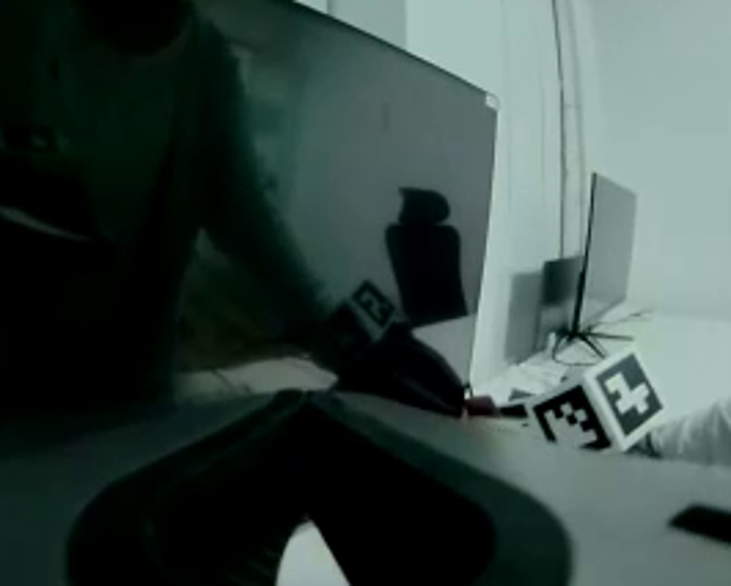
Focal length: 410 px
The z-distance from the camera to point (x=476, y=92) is 35.9 centimetres.
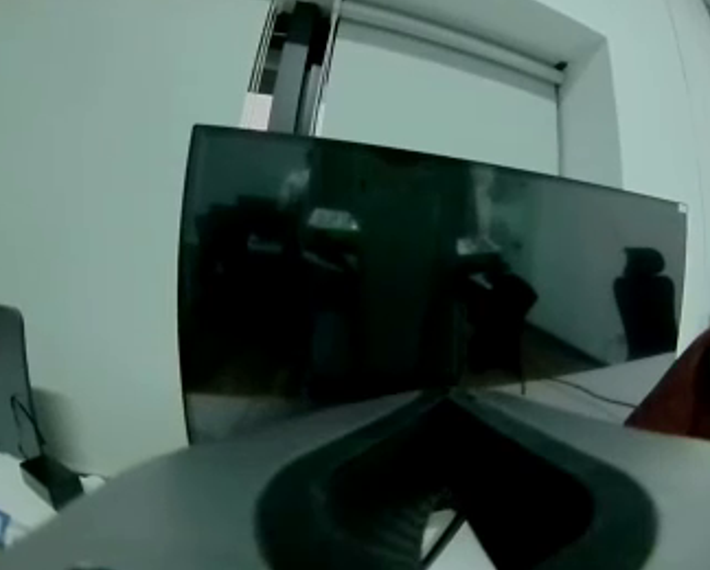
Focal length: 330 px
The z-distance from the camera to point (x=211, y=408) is 28.5 centimetres.
